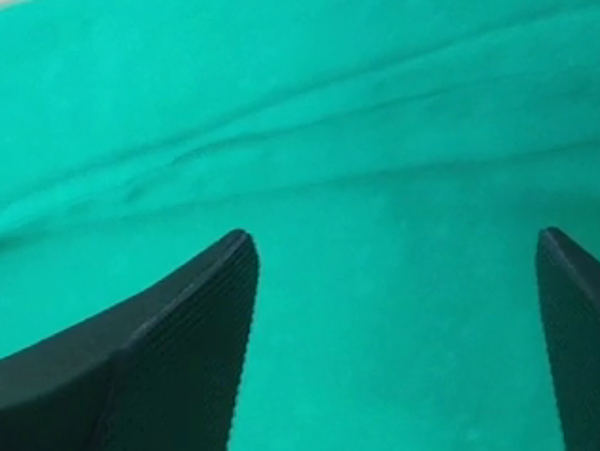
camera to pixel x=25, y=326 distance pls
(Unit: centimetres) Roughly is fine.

33 cm.

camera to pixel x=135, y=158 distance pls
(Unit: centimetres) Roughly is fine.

28 cm.

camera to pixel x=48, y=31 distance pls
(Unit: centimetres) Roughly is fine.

29 cm.

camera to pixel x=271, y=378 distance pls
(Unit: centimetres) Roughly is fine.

26 cm.

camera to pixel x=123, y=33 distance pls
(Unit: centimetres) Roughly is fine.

27 cm.

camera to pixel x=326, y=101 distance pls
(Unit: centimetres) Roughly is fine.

22 cm.

